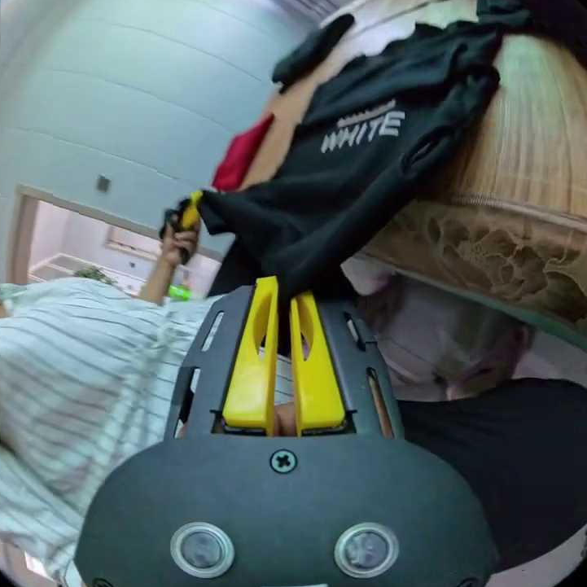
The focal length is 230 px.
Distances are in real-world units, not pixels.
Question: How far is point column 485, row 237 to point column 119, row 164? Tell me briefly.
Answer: roughly 2.33 metres

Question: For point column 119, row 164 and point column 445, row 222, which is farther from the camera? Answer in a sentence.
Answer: I think point column 119, row 164.

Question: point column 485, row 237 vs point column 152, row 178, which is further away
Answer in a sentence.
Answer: Point column 152, row 178 is more distant.

